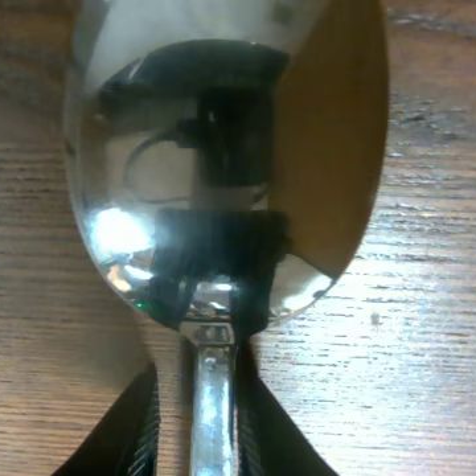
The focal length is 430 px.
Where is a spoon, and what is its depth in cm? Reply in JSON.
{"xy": [228, 99], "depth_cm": 6.2}
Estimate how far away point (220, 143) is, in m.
0.064
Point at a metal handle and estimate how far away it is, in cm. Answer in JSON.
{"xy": [213, 454], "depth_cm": 9.9}
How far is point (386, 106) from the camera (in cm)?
6.3
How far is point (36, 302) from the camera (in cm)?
8.7
